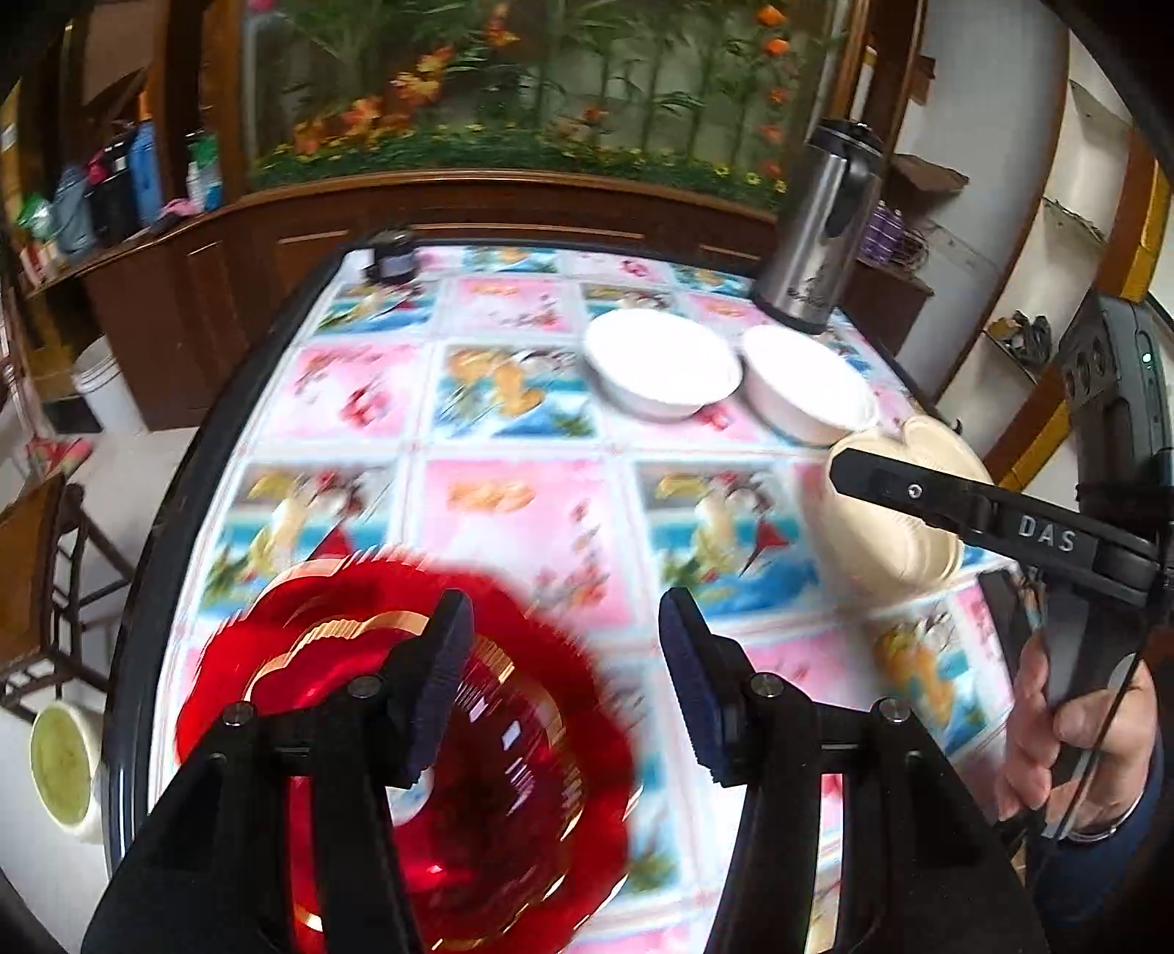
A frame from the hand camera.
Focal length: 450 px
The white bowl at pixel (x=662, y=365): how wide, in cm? 13 cm
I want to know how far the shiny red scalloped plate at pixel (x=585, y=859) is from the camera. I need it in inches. 5 in
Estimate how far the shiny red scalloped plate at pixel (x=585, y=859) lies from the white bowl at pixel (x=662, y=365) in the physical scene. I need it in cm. 38 cm
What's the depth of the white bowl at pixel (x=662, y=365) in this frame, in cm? 40 cm
